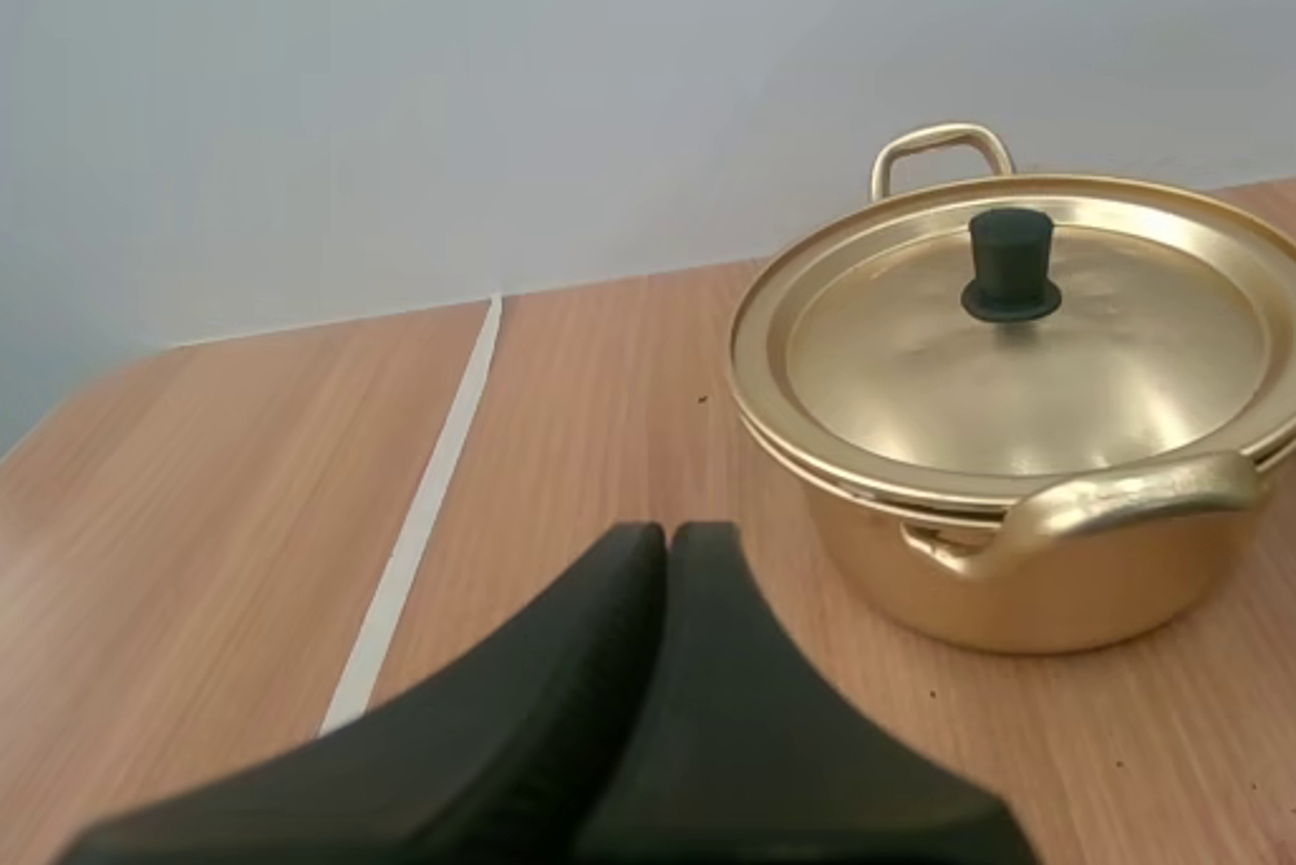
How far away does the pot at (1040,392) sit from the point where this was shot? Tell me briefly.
The distance between the lens and the pot at (1040,392) is 24.9cm.
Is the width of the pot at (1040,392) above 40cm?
no
